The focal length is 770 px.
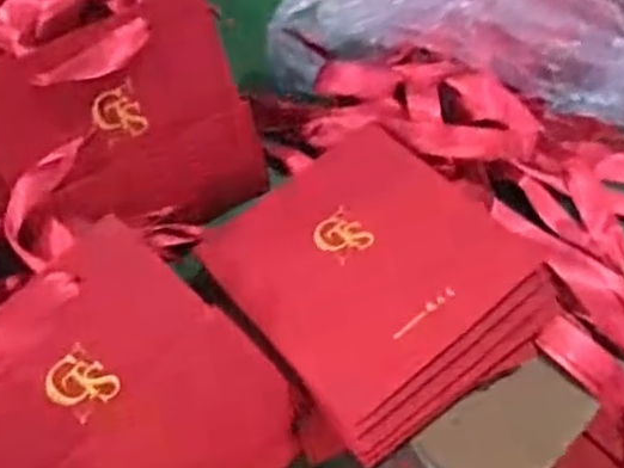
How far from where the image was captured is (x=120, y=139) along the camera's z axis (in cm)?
42.7

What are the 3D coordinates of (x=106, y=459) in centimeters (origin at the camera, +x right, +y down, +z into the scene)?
(-9.7, 10.7, 36.8)

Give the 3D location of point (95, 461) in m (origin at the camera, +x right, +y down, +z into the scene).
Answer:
(-0.102, 0.108, 0.365)

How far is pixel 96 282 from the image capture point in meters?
0.383

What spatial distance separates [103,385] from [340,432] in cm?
12.1

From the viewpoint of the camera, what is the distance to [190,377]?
39.0 centimetres

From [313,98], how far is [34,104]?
184 mm

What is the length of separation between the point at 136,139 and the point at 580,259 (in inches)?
10.68

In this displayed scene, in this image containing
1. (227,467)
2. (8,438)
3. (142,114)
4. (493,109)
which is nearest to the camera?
(8,438)

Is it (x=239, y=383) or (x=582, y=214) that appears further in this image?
(x=582, y=214)

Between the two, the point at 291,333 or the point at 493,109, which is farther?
the point at 493,109

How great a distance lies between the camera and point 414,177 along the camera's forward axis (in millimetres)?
458

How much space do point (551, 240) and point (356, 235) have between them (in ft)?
0.425

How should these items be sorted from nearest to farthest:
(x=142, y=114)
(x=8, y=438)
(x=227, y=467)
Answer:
(x=8, y=438) < (x=227, y=467) < (x=142, y=114)

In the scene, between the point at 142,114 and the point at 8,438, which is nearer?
the point at 8,438

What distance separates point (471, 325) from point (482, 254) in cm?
4.3

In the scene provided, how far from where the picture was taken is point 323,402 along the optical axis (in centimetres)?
40.0

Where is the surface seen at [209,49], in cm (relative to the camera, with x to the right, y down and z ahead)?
(-5.7, -10.2, 43.1)

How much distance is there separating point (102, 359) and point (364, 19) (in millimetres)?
269

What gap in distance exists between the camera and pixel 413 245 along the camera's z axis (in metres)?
0.440

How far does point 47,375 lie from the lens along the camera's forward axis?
1.192 ft

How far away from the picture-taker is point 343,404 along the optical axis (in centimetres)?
40.1

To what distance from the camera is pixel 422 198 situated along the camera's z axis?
0.451m
